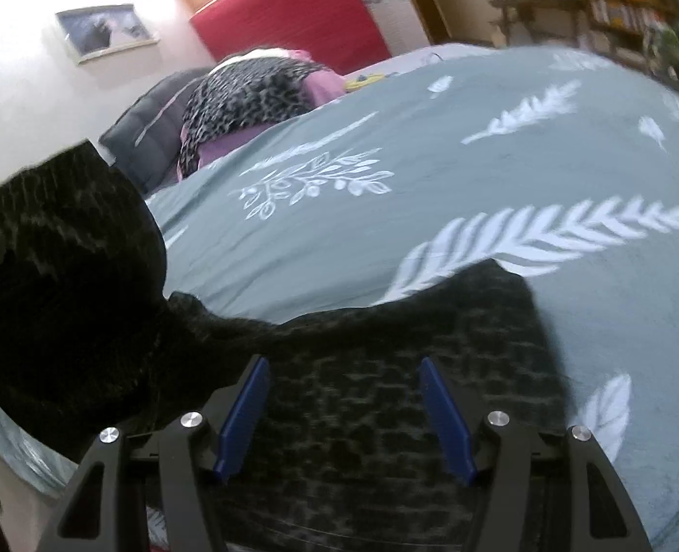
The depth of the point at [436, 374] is 0.10 meters.
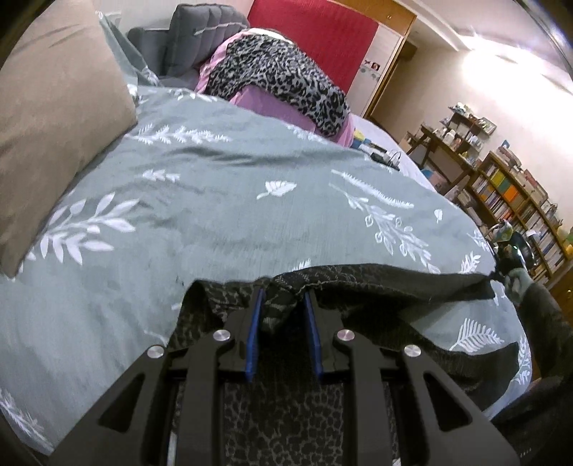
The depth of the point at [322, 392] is 0.18 meters.
